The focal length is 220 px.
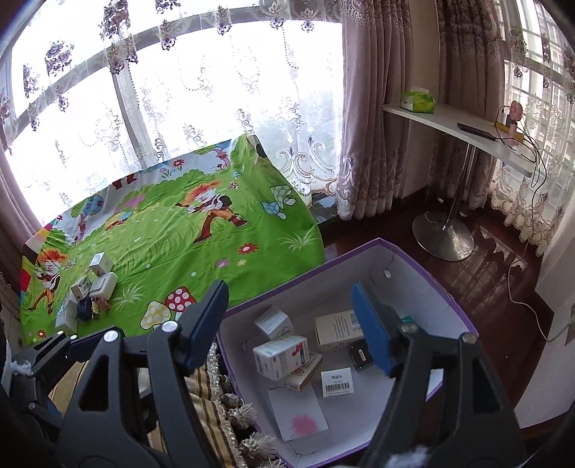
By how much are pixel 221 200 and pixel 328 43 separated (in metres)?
0.823

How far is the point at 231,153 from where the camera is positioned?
2.082 ft

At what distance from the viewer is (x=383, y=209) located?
1.177 metres

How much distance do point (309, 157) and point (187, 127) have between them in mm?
586

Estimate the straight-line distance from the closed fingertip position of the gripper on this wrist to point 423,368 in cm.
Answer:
9.0

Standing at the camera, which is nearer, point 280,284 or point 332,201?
point 280,284

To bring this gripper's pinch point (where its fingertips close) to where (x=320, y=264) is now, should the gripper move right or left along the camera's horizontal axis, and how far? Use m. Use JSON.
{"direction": "right", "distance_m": 0.044}

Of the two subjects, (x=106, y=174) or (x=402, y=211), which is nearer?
(x=106, y=174)

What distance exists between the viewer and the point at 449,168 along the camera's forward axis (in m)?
1.178

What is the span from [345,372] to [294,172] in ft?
3.039

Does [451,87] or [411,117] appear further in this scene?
[451,87]

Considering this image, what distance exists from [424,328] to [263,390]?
0.286m

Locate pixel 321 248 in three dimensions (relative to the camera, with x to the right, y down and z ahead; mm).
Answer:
(50, 41, 367)

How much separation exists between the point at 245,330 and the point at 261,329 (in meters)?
0.050

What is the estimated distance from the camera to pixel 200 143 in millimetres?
744

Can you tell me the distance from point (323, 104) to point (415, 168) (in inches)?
28.66

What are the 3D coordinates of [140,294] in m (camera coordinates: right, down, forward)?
(-0.275, 0.129, 0.321)

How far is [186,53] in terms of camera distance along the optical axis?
0.535 meters

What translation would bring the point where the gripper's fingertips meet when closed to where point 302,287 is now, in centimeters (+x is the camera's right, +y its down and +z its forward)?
(1.7, 6.1, 19.8)

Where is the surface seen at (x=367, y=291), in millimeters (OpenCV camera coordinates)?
(39, 34, 104)

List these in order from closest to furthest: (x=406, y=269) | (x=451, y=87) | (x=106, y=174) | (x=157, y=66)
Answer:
(x=406, y=269)
(x=157, y=66)
(x=106, y=174)
(x=451, y=87)

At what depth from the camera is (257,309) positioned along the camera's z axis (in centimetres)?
30.5

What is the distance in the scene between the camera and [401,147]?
1.011m

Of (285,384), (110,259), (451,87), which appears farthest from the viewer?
(451,87)

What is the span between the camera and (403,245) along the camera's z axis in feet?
3.604

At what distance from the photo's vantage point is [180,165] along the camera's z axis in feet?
2.234

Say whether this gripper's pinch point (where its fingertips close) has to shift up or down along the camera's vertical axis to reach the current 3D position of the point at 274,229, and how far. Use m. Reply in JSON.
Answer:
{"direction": "up", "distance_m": 0.027}
